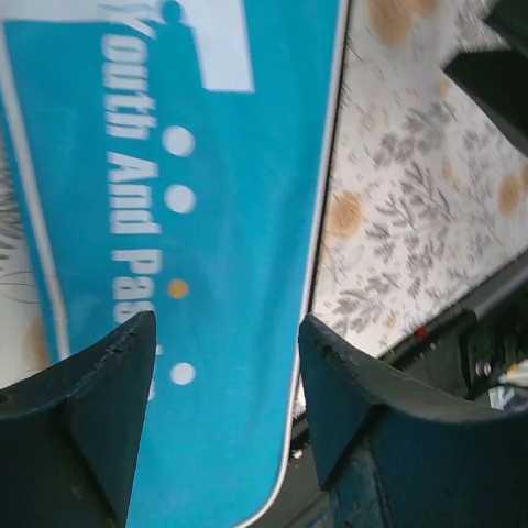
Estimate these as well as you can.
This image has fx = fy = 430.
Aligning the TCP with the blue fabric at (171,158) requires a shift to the left.
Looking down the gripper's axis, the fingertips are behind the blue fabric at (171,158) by 0.07 metres.
